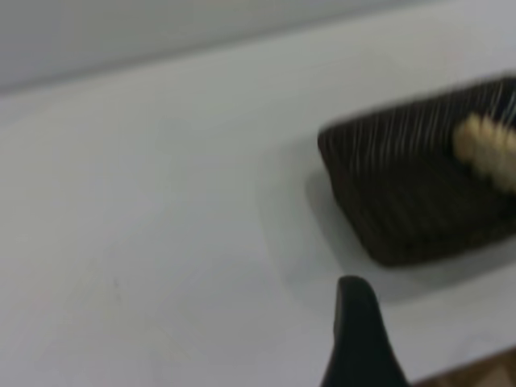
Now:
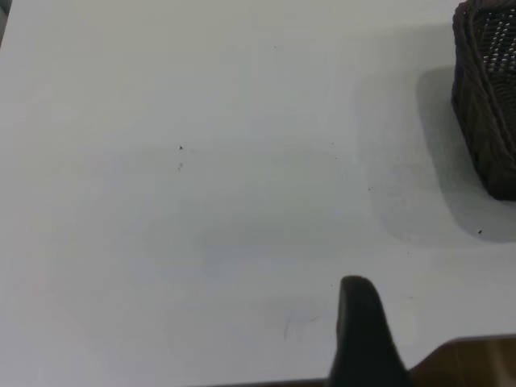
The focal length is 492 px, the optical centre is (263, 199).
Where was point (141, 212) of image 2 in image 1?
[88, 355]
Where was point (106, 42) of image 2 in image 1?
[25, 200]
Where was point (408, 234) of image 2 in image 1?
[323, 318]
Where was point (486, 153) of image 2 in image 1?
[367, 239]
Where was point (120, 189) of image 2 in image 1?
[64, 338]
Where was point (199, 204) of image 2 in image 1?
[140, 334]
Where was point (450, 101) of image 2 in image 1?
[332, 195]
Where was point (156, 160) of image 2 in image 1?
[93, 302]
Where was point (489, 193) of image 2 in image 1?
[379, 268]
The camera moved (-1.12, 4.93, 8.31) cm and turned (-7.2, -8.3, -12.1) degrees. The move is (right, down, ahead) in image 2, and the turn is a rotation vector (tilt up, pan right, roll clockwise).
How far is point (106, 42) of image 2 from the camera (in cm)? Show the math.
Match in image 1: (25, 200)
Lens distortion: small
Corrected for the turn = (25, 200) rotated by (7.2, 8.3, 12.1) degrees = (116, 99)
Shift in y = 99 - 42 = 57 px
Pixels from centre = 99 - 199 = -100 px
Depth = (focal length * move down - pixels from centre * move ahead) / shift = (492 * 4.93 - (-100) * 8.31) / 57 = (2425.56 - (-831)) / 57 = 3256.56 / 57 = 57.1 cm
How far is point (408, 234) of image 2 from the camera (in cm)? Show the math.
Match in image 1: (323, 318)
Lens distortion: small
Corrected for the turn = (323, 318) rotated by (7.2, 8.3, 12.1) degrees = (374, 274)
Shift in y = 274 - 234 = 40 px
Pixels from centre = 274 - 199 = 75 px
Depth = (focal length * move down - pixels from centre * move ahead) / shift = (492 * 4.93 - 75 * 8.31) / 40 = (2425.56 - 623.25) / 40 = 1802.31 / 40 = 45.1 cm
